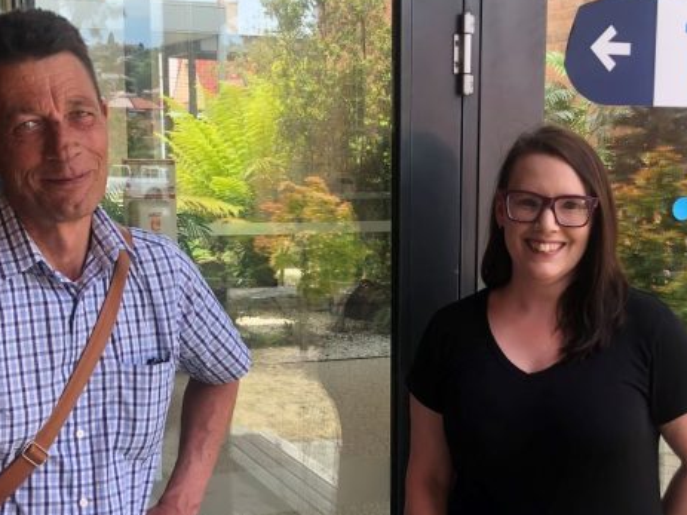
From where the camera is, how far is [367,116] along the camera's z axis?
8.05 ft

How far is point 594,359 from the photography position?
6.25 feet

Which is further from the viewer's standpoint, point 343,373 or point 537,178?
point 343,373

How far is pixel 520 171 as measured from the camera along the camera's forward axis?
1980mm

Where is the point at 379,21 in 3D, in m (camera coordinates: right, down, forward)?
(0.07, -0.48, 2.43)

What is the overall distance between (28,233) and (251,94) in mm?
749

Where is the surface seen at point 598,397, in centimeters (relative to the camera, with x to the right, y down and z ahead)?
(42, 23, 188)

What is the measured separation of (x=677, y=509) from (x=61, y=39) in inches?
51.6

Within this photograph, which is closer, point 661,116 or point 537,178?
point 537,178

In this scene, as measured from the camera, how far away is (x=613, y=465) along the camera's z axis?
1.89 m

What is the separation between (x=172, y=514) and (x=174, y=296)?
1.34ft

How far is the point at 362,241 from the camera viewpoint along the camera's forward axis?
97.4 inches

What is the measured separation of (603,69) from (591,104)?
0.26ft

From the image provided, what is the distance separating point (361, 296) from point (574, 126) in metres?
0.60

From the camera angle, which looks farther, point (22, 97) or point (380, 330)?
point (380, 330)

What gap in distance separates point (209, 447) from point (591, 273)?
76 cm

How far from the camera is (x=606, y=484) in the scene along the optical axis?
1894 millimetres

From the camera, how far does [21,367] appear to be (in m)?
1.73

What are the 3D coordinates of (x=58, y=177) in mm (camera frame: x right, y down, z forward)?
(-412, -114, 1752)

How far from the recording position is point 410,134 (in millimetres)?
2370

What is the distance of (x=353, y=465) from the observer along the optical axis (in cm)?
256
